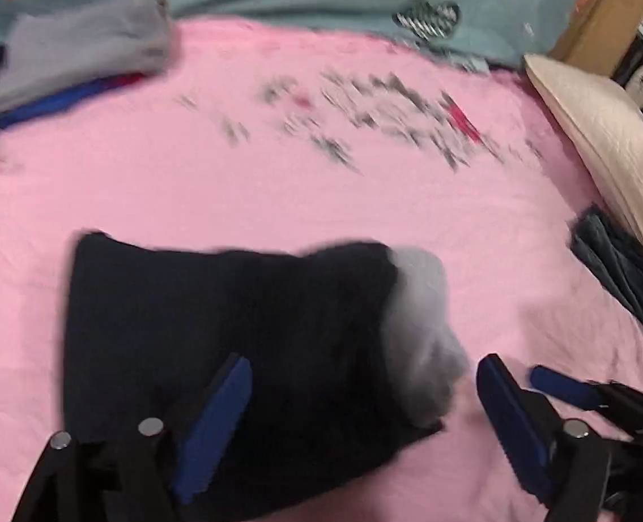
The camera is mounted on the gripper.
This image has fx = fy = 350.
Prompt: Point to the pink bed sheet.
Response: <305, 176>

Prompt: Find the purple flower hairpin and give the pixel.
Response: purple flower hairpin not visible

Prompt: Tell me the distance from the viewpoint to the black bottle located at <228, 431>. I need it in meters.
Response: no black bottle in view

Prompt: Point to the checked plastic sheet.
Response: can't see any checked plastic sheet

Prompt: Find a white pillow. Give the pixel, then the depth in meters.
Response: <622, 154>, 0.402 m

